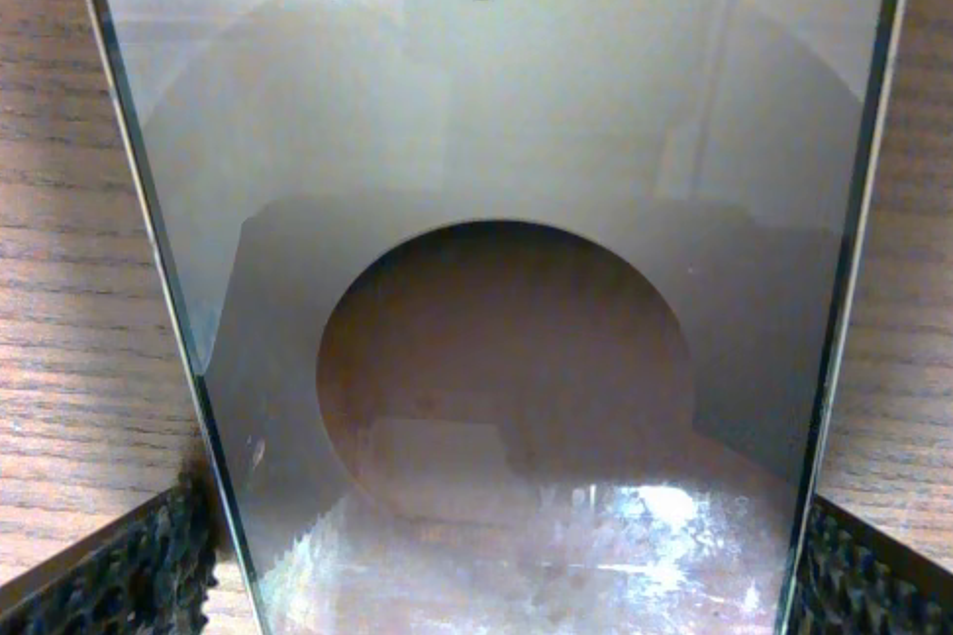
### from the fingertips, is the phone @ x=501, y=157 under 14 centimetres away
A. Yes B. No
A

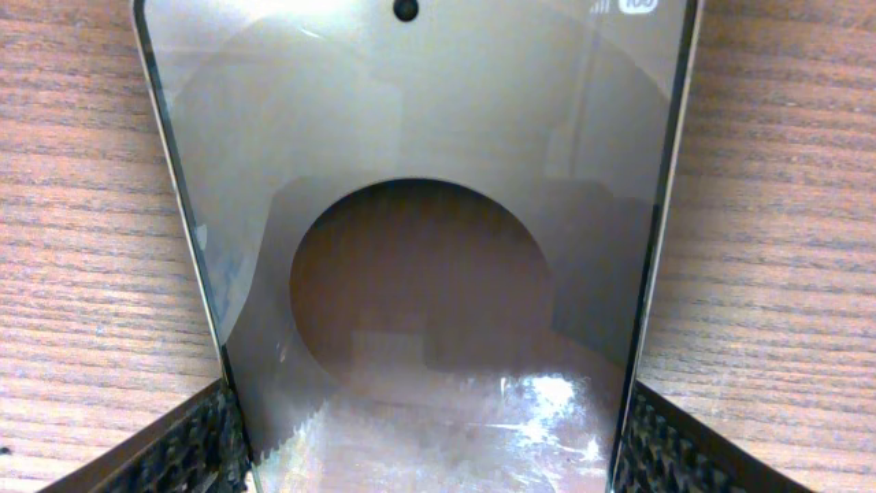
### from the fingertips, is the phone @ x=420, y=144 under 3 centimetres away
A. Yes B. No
B

